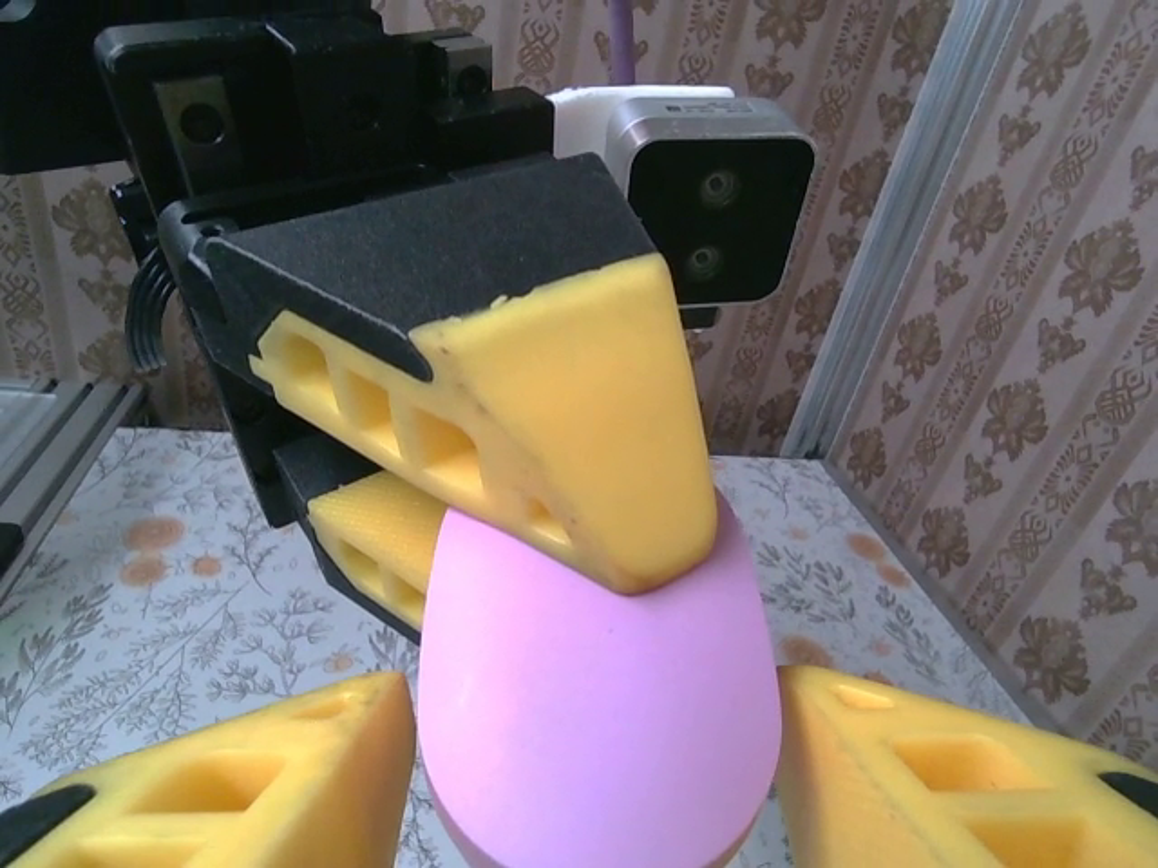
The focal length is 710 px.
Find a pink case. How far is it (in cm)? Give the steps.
Location: (601, 724)
Edges: (418, 697), (774, 678)
Apparent span = sqrt((774 - 418)^2 + (697 - 678)^2) = 357 px
Real span ≈ 3.8 cm
Depth = focal length * real span / apparent span = 710 * 3.8 / 357 = 7.6 cm
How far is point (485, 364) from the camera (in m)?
0.076
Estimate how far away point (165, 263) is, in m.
0.144
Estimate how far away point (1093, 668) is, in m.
0.522
